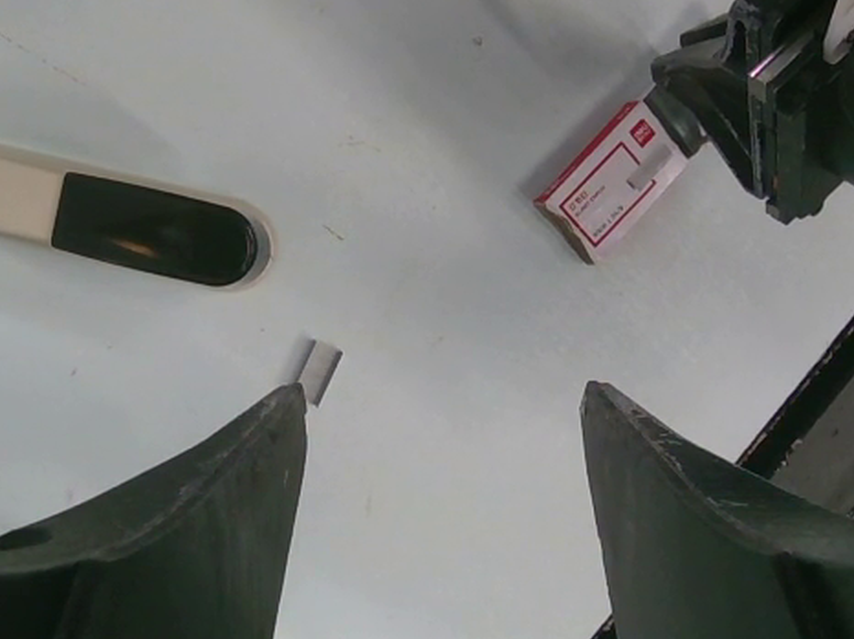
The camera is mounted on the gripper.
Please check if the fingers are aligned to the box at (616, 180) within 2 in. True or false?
false

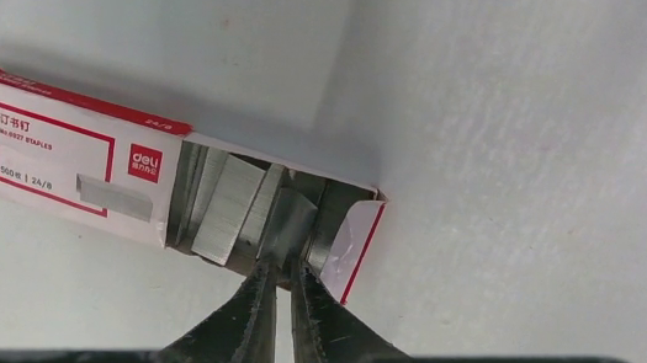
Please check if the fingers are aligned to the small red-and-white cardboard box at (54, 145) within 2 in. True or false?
false

